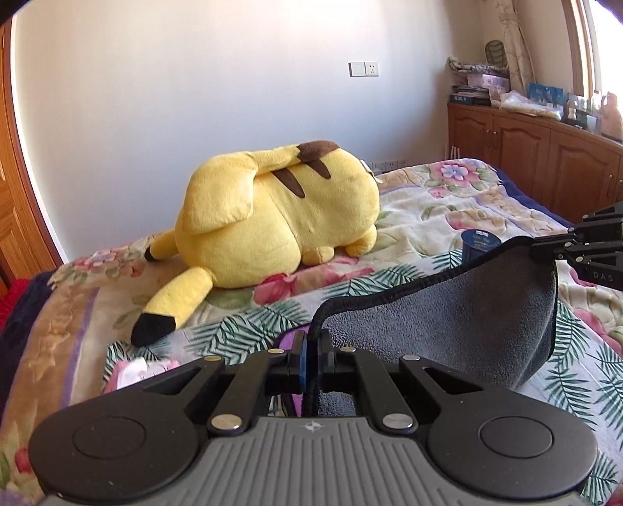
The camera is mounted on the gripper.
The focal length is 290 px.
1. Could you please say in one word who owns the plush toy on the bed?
Unknown
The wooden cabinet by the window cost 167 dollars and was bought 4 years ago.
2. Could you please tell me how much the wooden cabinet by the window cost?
The wooden cabinet cost 167 dollars.
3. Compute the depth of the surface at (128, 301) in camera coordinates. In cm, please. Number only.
47.2
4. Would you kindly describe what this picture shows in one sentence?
A black gripper holds a grey cloth with dark edging above a bed with floral and leaf-patterned covers, where a large yellow plush toy lies near a white wall and wooden cabinets.
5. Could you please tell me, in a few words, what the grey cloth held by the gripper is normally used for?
Drying or wiping things
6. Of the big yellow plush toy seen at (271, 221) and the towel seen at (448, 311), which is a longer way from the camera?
big yellow plush toy
